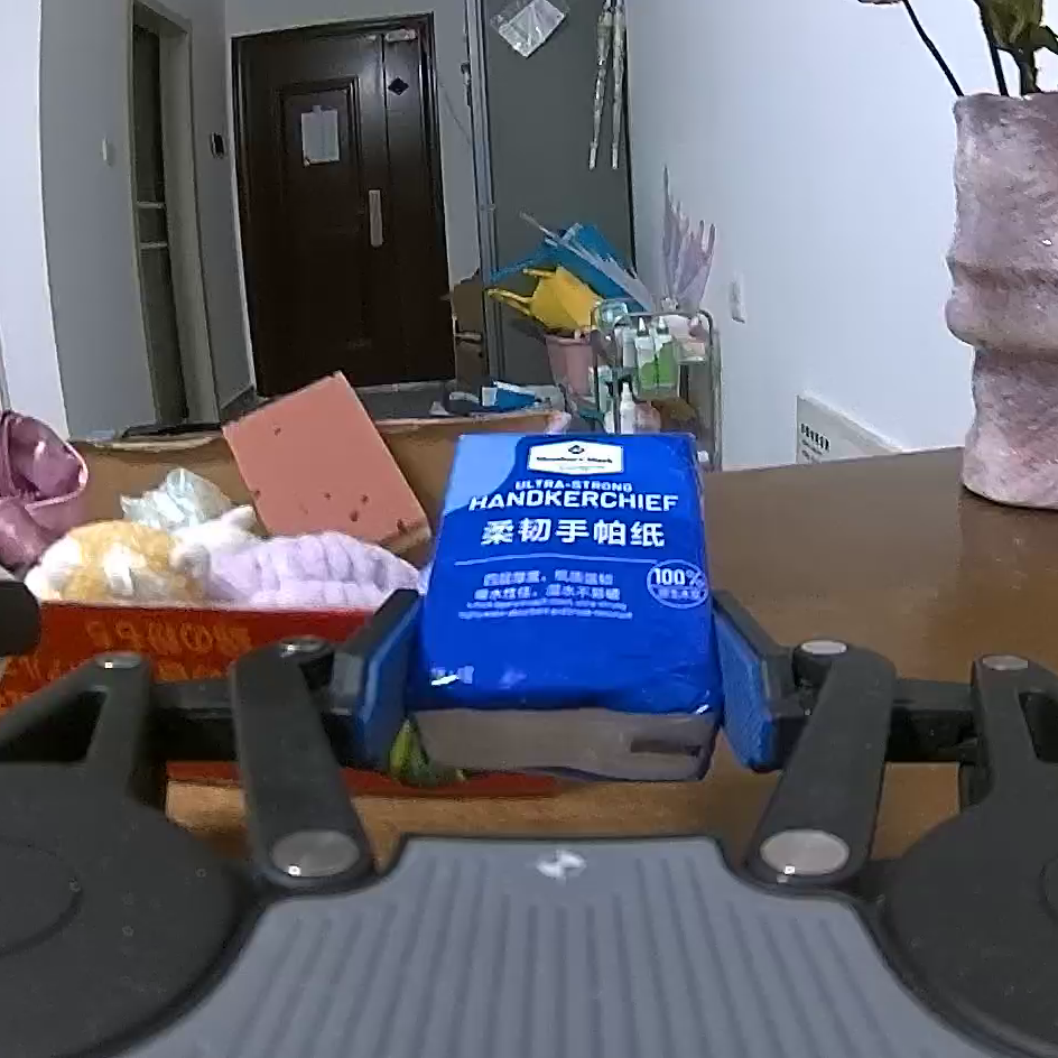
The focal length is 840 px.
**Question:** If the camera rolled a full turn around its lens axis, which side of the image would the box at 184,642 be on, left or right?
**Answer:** left

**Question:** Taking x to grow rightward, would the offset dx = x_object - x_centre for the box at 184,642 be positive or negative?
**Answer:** negative

